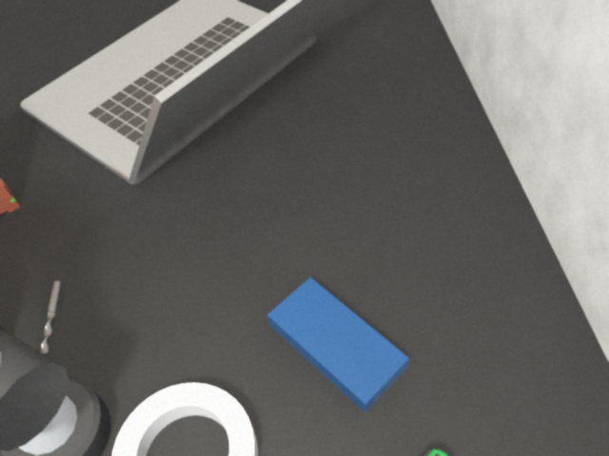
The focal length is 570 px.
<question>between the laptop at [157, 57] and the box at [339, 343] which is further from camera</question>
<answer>the laptop</answer>
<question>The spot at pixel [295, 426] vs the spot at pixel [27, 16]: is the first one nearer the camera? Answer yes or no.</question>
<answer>yes</answer>
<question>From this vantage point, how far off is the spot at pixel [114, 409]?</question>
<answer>50 cm</answer>
